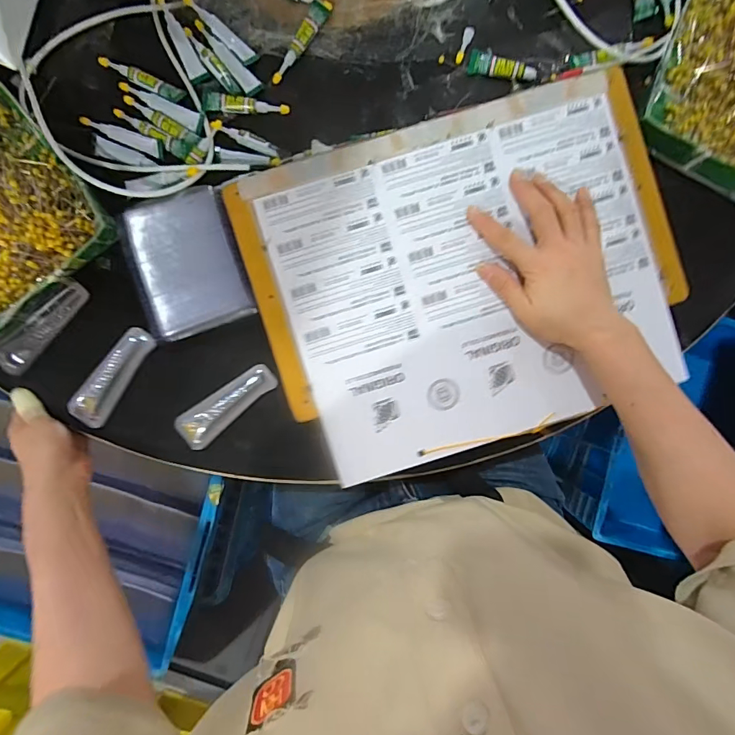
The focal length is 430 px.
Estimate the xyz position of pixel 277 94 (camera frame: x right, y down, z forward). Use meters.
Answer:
(-0.089, -0.271, 0.430)

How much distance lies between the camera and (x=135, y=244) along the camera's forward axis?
0.40 meters

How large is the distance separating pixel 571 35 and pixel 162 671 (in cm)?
91.8

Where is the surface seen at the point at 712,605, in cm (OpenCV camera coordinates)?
(21.9, 15.1, 27.6)

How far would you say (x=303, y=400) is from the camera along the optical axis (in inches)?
15.73

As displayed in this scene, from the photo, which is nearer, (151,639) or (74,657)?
(74,657)

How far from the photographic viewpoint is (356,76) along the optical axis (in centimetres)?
43.8

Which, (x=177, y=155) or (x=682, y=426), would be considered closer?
(x=682, y=426)

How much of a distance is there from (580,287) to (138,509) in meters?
0.66

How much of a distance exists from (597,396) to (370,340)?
21.6cm

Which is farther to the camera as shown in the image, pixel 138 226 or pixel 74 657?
pixel 138 226

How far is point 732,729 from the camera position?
164mm

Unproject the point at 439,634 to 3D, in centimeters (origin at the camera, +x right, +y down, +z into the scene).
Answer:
(3.5, 12.8, 20.8)

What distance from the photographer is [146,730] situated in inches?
10.30

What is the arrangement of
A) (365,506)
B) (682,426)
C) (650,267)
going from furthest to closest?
(365,506)
(650,267)
(682,426)

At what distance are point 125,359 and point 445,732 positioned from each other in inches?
15.61

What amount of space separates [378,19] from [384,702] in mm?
552

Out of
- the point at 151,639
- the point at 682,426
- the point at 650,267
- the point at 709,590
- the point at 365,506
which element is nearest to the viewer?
the point at 709,590

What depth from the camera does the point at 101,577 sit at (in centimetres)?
36.0

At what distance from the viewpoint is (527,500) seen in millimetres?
438

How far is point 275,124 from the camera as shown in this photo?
426 millimetres

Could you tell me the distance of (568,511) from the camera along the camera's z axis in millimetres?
717

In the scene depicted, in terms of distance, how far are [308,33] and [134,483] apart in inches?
23.33
